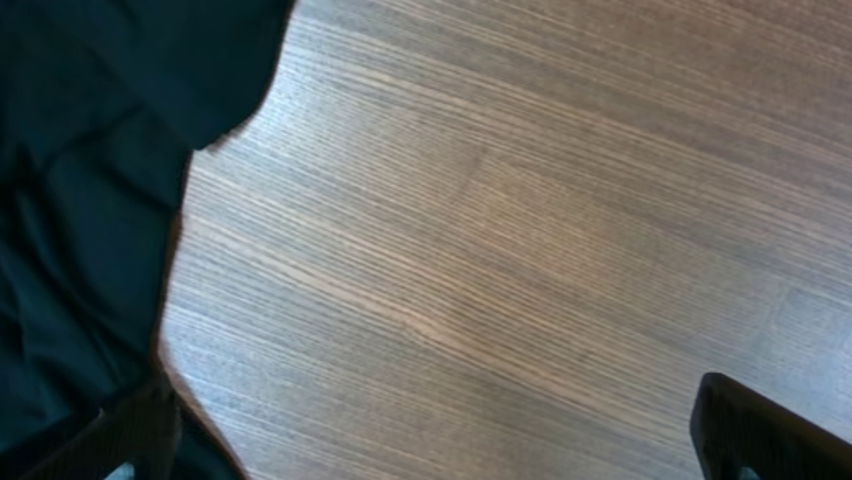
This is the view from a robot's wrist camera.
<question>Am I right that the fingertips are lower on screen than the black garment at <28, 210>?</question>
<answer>yes</answer>
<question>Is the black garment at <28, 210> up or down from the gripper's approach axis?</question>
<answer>down</answer>
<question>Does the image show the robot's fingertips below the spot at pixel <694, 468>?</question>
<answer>no</answer>
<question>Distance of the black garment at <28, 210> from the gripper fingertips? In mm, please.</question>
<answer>~243 millimeters</answer>
